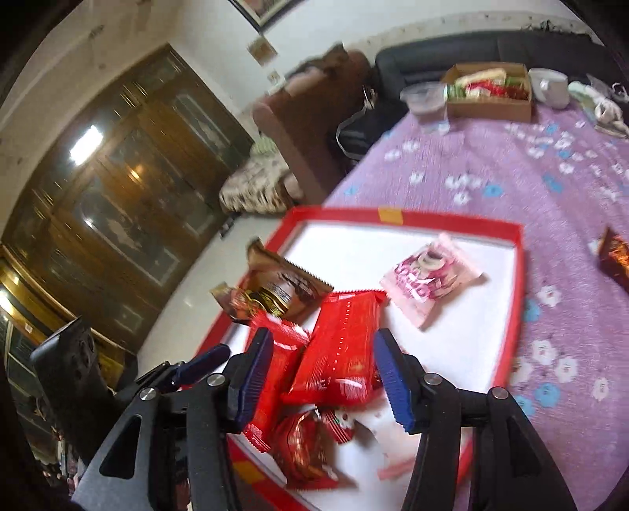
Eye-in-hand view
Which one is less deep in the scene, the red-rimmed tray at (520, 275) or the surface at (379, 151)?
The red-rimmed tray at (520, 275).

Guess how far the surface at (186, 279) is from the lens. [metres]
Around 2.626 metres.

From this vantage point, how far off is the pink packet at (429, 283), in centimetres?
Around 16.3 centimetres.

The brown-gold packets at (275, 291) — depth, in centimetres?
Around 21.3 centimetres.

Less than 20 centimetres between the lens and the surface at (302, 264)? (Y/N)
N.

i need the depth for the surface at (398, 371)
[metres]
Around 0.081 metres.

